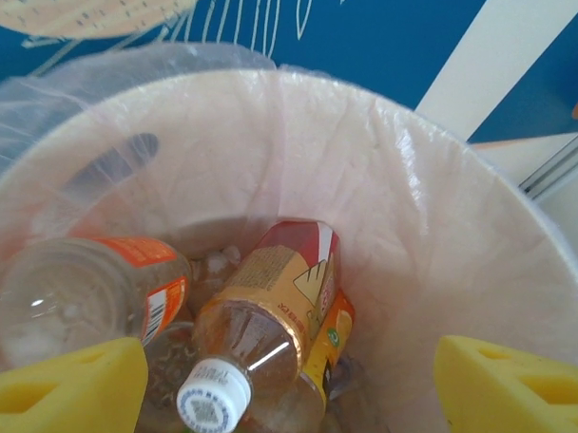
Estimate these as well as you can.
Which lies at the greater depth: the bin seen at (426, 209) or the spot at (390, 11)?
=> the spot at (390, 11)
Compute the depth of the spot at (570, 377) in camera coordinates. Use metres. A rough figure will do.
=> 0.07m
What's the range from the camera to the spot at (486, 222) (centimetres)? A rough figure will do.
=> 22cm
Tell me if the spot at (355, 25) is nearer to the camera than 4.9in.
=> no
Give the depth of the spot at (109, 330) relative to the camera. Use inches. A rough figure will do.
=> 5in
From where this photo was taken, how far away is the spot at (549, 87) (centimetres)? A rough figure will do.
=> 45cm
